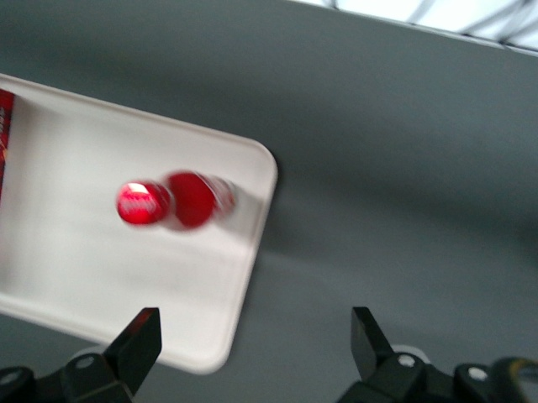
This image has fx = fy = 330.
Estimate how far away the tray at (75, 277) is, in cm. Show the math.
Physical size ≈ 27.3 cm
Edge pixels: (83, 338), (142, 112)
Size in pixels = √((142 - 83)² + (338 - 112)²) = 234 px
Depth = focal length × physical size / size in pixels = 330 × 27.3 / 234 = 38.5 cm
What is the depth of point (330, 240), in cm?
36.4
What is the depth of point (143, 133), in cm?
36.8
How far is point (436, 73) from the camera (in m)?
0.355
